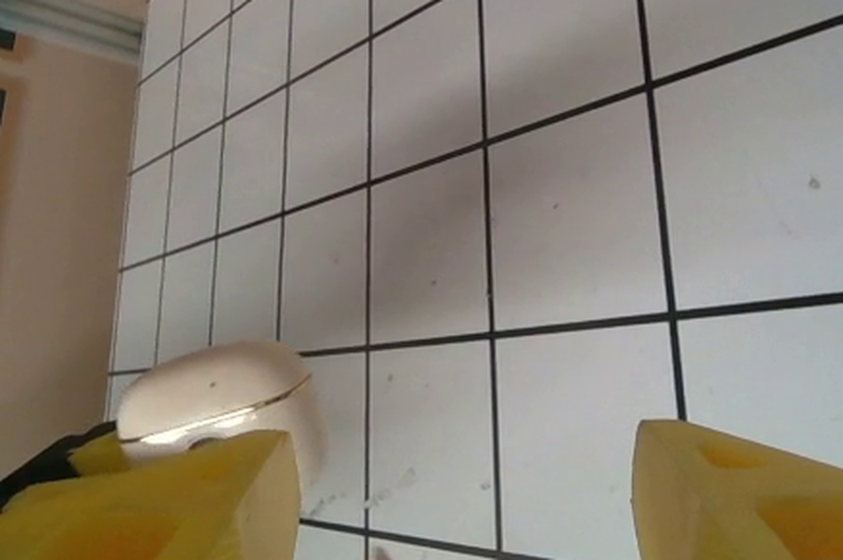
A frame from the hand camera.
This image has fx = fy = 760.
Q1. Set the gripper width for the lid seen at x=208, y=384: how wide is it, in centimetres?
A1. 1.7 cm

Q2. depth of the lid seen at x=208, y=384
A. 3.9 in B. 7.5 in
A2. B

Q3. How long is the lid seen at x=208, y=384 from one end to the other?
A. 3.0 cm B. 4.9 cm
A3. B

